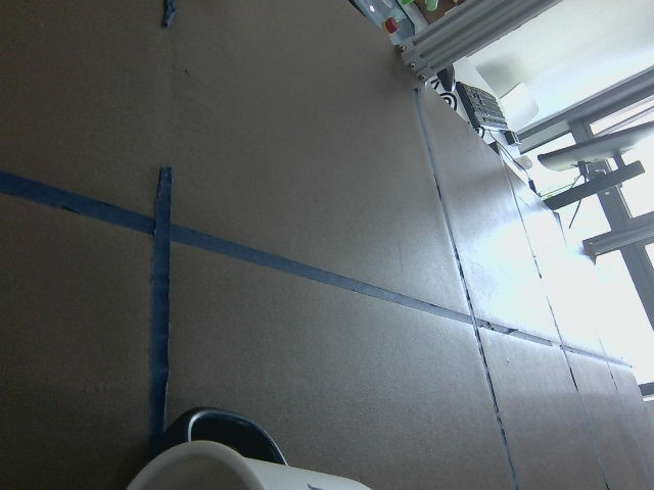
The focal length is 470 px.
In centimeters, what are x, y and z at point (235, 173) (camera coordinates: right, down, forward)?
(-6.0, -4.8, 30.9)

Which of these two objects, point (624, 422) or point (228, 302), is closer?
point (228, 302)

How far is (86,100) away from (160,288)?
0.337 feet

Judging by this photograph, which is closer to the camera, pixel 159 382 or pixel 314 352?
pixel 159 382

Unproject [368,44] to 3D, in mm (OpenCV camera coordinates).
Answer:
(51, -252, 590)

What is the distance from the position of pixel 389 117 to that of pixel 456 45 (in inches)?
7.40

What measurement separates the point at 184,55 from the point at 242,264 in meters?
0.14

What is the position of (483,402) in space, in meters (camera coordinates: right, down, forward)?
(0.160, 0.159, 0.483)

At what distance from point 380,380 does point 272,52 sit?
28.2 cm

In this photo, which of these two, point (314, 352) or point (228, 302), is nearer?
point (228, 302)

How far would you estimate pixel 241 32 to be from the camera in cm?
37.5

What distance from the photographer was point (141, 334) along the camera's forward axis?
0.717 feet

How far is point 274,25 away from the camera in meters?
0.42

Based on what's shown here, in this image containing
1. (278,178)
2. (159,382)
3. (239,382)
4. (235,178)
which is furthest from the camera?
(278,178)

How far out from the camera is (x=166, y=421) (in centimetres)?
21.3

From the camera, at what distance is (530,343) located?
0.68 meters

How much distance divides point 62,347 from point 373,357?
0.735 ft

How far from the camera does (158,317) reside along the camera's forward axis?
228 millimetres

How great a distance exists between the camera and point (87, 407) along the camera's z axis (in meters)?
0.19

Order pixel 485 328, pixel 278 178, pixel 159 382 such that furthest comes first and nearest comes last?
pixel 485 328, pixel 278 178, pixel 159 382

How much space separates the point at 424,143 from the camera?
62.3 centimetres

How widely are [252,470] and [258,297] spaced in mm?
129

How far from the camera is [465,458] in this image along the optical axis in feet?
1.36
